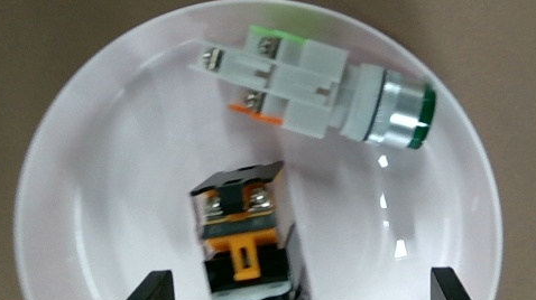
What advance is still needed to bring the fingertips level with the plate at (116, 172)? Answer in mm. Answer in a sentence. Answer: The approach-axis offset between the TCP and the plate at (116, 172) is 20 millimeters.
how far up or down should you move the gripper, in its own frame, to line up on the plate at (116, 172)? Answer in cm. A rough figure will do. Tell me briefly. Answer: Go 4 centimeters up.
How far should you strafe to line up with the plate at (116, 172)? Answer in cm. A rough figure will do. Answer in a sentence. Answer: The sideways correction needed to align the end effector with the plate at (116, 172) is 8 centimeters to the left.
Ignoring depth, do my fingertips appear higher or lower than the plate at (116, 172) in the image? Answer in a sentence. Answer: The fingertips are lower in the image.
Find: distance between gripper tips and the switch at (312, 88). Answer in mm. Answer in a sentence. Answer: The Euclidean distance from the gripper fingertips to the switch at (312, 88) is 73 millimeters.
